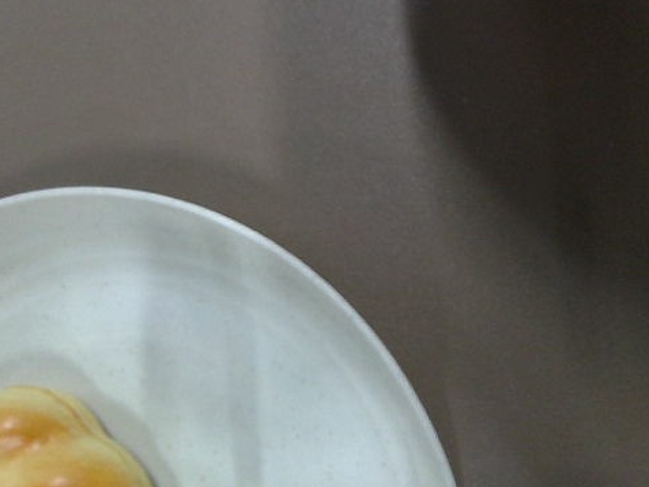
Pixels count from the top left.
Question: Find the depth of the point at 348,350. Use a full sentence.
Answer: In camera coordinates, the point at 348,350 has a depth of 16.7cm.

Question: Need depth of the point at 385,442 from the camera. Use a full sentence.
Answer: The point at 385,442 sits 16.9cm from the camera.

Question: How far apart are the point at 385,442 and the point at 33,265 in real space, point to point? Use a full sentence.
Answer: The estimated distance from the point at 33,265 to the point at 385,442 is 11.4cm.

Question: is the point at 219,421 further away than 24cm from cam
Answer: No.

